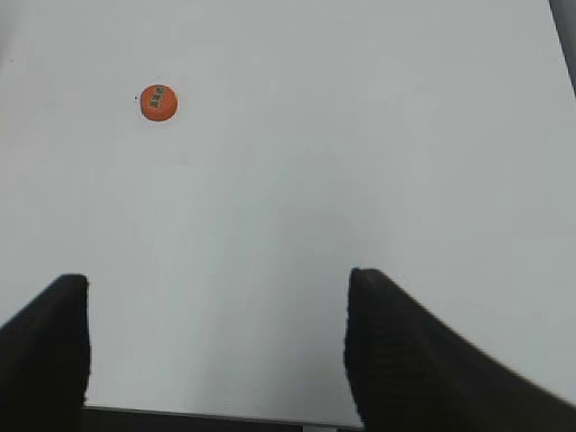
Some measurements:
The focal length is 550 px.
(1) Estimate the distance from the fingertips to the cap. Give it in mm. Digits only.
Solution: 337
